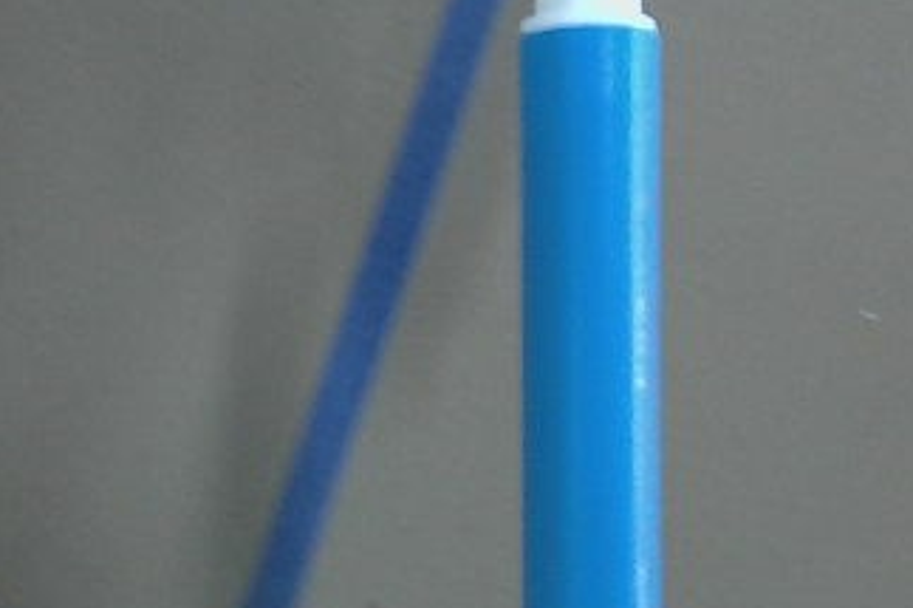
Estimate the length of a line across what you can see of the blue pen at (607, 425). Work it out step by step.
Real span ≈ 1.4 cm
Edge pixels: (524, 425), (657, 425)
Span in the image = 657 − 524 = 133 px
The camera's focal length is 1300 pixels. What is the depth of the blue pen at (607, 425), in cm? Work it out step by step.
Distance from the camera = focal length × real span ÷ span in the image = 1300 × 1.4 ÷ 133 = 13.7 cm
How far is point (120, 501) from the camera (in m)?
0.243
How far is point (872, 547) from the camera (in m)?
0.268
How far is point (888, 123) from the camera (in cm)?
26.4
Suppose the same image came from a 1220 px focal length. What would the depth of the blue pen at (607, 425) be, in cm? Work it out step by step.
Distance from the camera = focal length × real span ÷ span in the image = 1220 × 1.4 ÷ 133 = 12.8 cm
